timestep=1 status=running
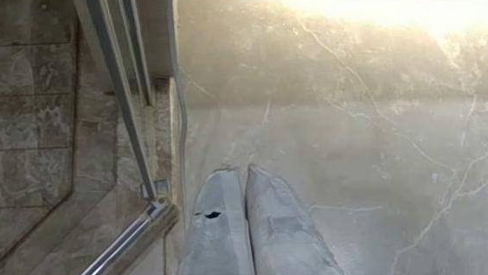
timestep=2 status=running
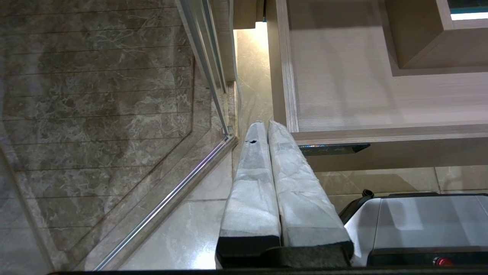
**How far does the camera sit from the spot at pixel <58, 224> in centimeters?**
approximately 39.7 cm

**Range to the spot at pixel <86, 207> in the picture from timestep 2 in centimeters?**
approximately 40.1 cm

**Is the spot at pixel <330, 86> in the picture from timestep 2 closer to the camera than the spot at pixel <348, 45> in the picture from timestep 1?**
yes

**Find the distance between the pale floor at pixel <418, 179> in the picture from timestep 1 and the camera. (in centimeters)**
approximately 45.6 cm

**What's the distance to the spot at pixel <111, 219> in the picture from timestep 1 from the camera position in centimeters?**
approximately 41.3 cm

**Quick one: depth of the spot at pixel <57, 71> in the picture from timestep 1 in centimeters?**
approximately 47.1 cm

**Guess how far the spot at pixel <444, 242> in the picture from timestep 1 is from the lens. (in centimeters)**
approximately 43.7 cm

